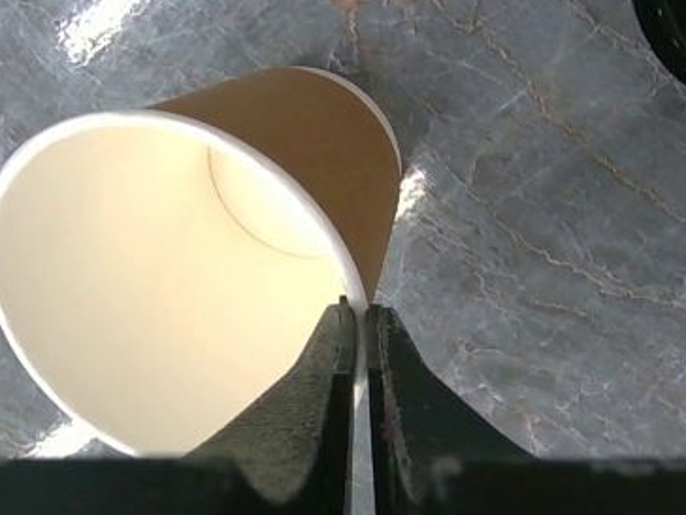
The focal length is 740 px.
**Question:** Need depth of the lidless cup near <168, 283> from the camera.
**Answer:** The lidless cup near <168, 283> sits about 8.1 inches away.

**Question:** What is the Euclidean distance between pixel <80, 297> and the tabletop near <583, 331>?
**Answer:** Somewhere around 6.5 inches.

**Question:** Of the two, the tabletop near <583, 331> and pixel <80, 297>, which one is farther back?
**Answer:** I'd go with the tabletop near <583, 331>.

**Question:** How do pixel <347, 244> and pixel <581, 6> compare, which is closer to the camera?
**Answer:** Pixel <347, 244> is in front.

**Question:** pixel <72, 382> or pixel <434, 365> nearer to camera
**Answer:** pixel <72, 382>

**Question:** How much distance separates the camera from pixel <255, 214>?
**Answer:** Estimated at 9.3 inches.

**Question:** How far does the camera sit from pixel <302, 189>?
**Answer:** Its depth is about 5.3 inches.

